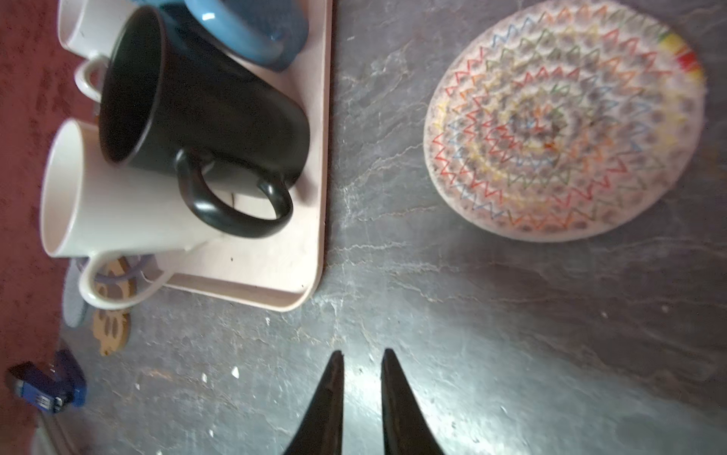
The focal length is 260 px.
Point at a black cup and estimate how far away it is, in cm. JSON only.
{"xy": [195, 120], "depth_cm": 12.4}
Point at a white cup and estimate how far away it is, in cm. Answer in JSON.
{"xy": [112, 211], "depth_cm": 14.9}
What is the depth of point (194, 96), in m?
0.120
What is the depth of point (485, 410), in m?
0.125
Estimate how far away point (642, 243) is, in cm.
10.4
